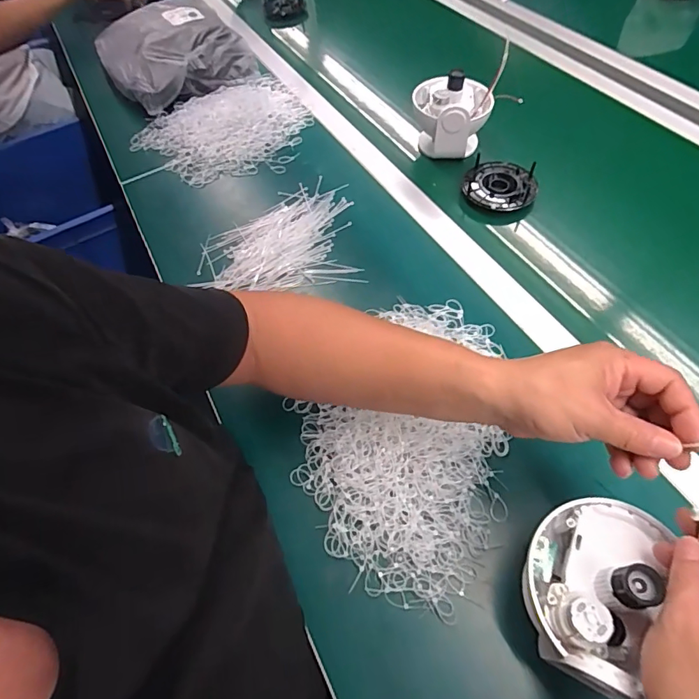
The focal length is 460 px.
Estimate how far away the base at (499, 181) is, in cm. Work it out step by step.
Opposite edges: (461, 185), (538, 185)
Physical size ≈ 11.2 cm
Apparent size = 538 - 461 = 77 px
Distance = focal length × physical size / apparent size = 460 × 11.2 / 77 = 66.9 cm
